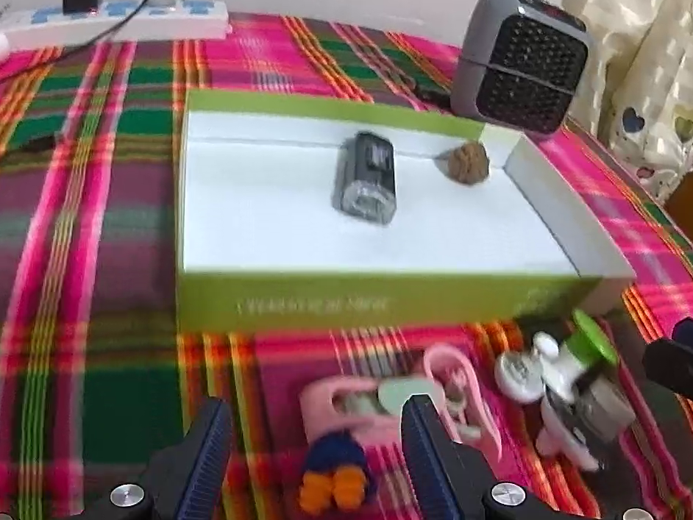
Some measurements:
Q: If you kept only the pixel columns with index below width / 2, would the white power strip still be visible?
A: yes
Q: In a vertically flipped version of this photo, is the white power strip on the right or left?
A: left
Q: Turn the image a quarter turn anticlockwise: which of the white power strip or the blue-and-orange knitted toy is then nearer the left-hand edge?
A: the white power strip
